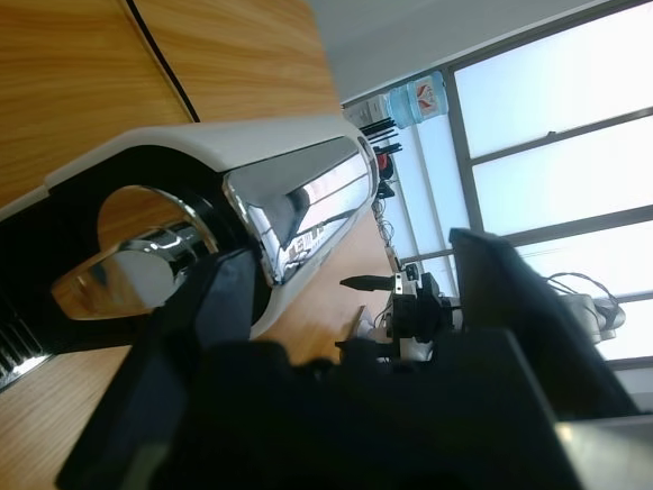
estimated depth of the point at x=34, y=103 = 0.266 metres
estimated depth of the chrome lever near x=301, y=198 = 0.165 metres
estimated depth of the point at x=203, y=127 = 0.149 metres
estimated depth of the point at x=44, y=33 = 0.282 metres
estimated depth of the point at x=347, y=198 = 0.218 metres
estimated depth of the point at x=118, y=38 = 0.348 metres
range the chrome lever near x=301, y=198 to the point at x=496, y=150 = 2.426 metres
the point at x=44, y=33–the point at x=203, y=127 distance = 0.249 metres
